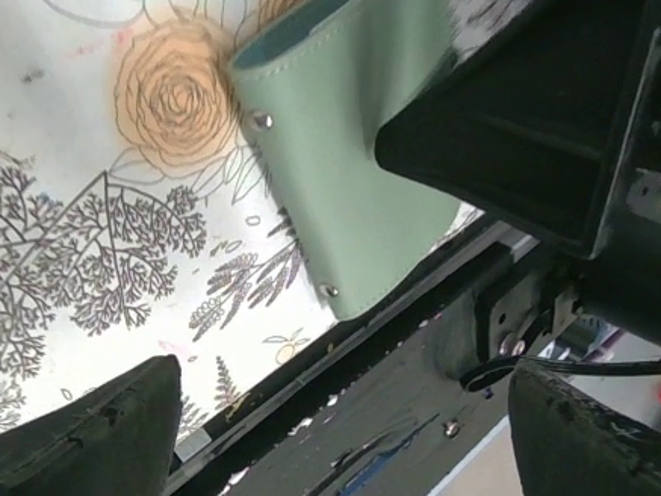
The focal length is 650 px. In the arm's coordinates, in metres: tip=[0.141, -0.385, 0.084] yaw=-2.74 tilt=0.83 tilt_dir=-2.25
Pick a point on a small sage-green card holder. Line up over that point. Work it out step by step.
Small sage-green card holder: pixel (347, 58)
Spot straight below the gripper: (175, 266)
Error right in the image ≈ 0.053 m
Error up in the image ≈ 0.055 m
Image right, in the arm's axes = (cos(yaw), sin(yaw)) = (cos(-2.74), sin(-2.74)) = (-0.920, -0.391)
Image up, in the arm's axes = (-sin(yaw), cos(yaw)) = (0.391, -0.920)
Move = error right · image right + error up · image up = 0.053 · (-0.920, -0.391) + 0.055 · (0.391, -0.920) = (-0.027, -0.071) m
Target = tip + move = (0.141, -0.385) + (-0.027, -0.071) = (0.114, -0.456) m
Distance to move = √((-0.027)² + (-0.071)²) = 0.076 m
Lined up before the move (within 0.02 m)? 0.076 ≥ 0.02, so no
